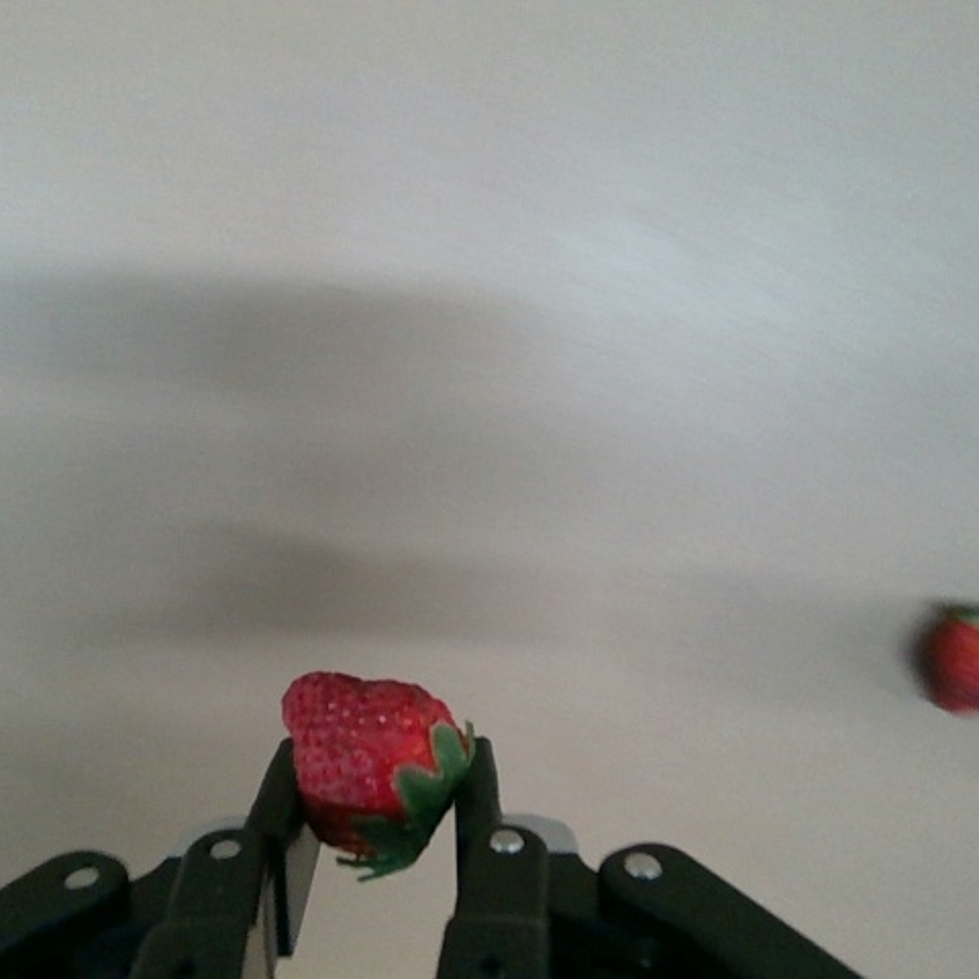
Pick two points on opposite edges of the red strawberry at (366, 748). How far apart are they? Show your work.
Physical span ≈ 3.0 cm
Endpoints: (318, 836), (404, 683)
Span in the image = √((404 - 318)² + (836 - 683)²) = 176 px
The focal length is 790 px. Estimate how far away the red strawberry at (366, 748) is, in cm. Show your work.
Depth = focal length · physical span / span in the image = 790 · 3.0 / 176 = 13.5 cm
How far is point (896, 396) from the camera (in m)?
0.251
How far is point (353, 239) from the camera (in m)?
0.249
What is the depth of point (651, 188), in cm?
24.0
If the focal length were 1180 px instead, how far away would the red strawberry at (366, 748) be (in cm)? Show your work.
Depth = focal length · physical span / span in the image = 1180 · 3.0 / 176 = 20.1 cm
